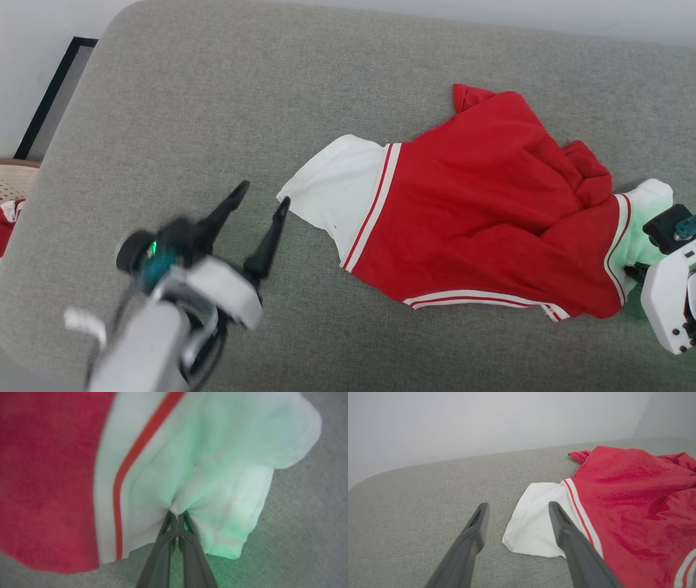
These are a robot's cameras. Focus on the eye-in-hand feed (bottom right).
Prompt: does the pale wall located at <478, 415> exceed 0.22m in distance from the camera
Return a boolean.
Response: true

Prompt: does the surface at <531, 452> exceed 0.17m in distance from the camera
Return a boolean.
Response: true

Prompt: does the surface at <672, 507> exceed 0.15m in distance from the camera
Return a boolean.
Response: true

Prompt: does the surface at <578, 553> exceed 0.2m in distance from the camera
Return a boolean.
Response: false

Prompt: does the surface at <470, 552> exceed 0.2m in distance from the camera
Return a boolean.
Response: false

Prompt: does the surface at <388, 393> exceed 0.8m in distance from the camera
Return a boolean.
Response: false

